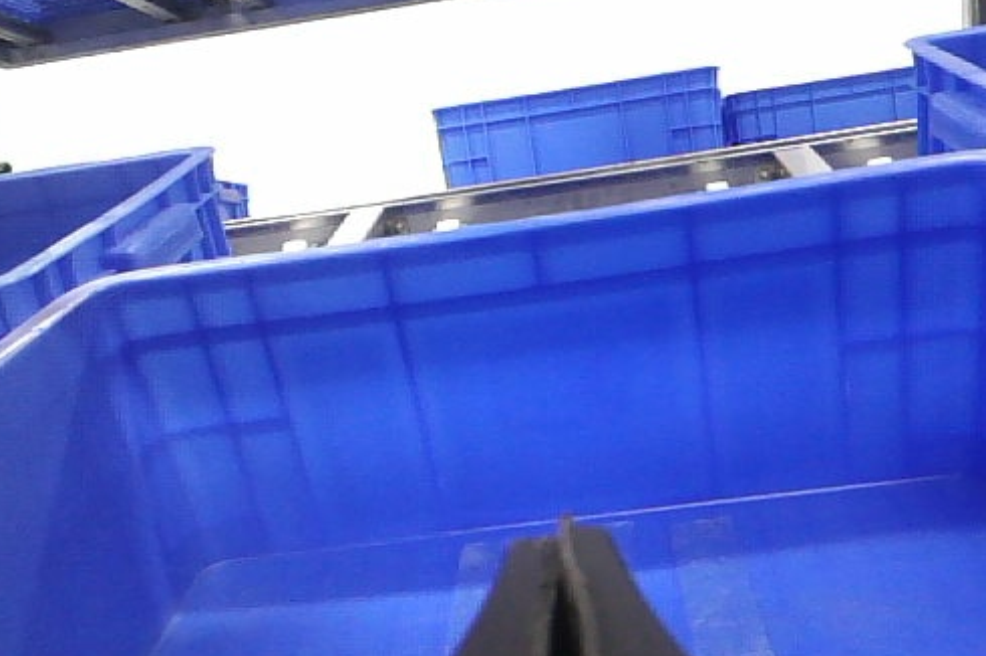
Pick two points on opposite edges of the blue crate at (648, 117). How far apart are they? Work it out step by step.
Physical size: about 40.2 cm
Edges: (441, 149), (720, 106)
Size in pixels = sqrt((720 - 441)^2 + (149 - 106)^2) = 282 px
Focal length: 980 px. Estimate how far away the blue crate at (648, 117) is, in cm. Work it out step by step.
Distance = focal length * physical size / size in pixels = 980 * 40.2 / 282 = 139.7 cm
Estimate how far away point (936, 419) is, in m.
0.469
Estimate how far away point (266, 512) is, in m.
0.499
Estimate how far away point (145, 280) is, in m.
0.455
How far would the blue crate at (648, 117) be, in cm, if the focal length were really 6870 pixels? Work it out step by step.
Distance = focal length * physical size / size in pixels = 6870 * 40.2 / 282 = 979.3 cm
